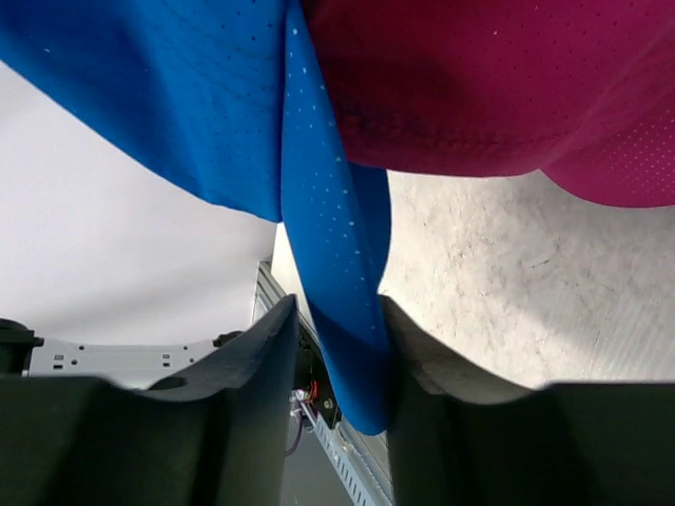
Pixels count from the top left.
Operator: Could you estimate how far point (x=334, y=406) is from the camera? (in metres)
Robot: 0.527 metres.
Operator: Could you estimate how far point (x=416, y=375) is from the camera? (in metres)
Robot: 0.079 metres.
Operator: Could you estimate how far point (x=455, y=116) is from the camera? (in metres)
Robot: 0.110 metres.
